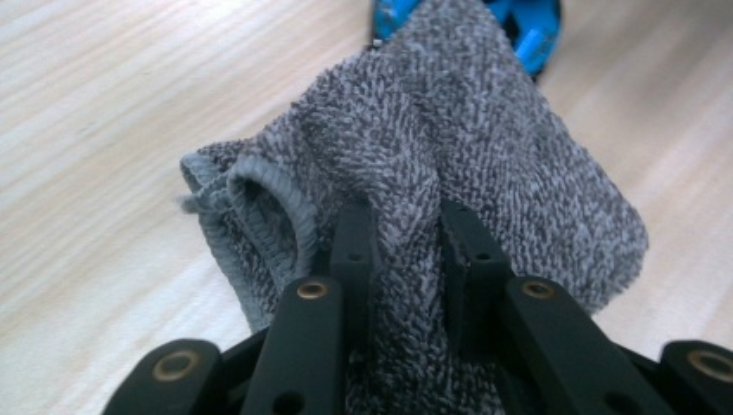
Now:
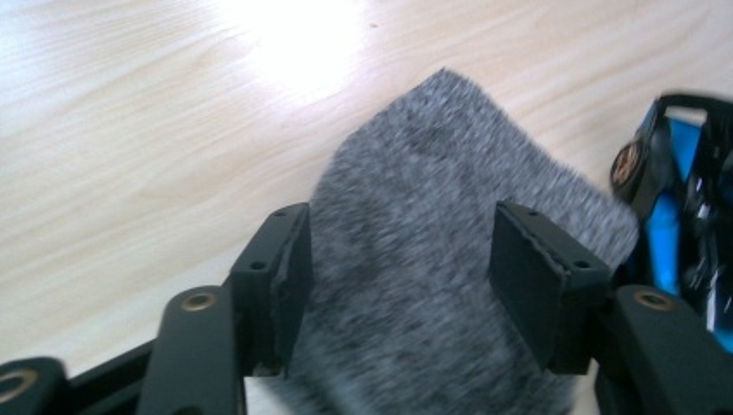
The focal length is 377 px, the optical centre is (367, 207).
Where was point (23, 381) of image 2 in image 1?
on the gripper
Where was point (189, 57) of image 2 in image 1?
out of view
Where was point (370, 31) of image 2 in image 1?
out of view
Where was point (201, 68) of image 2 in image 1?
out of view
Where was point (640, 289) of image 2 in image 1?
on the gripper
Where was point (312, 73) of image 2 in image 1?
out of view
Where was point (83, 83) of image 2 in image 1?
out of view
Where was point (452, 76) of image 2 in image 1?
out of view
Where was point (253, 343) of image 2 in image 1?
on the gripper
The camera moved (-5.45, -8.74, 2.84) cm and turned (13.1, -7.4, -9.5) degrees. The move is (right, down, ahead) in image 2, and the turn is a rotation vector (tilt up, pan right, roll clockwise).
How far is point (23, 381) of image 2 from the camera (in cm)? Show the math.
Match in image 1: it moves with the camera, so can't triangulate
Estimated depth ≈ 5.4 cm
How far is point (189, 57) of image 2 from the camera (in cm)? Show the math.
Match in image 1: out of view, so can't triangulate
Estimated depth ≈ 20.0 cm
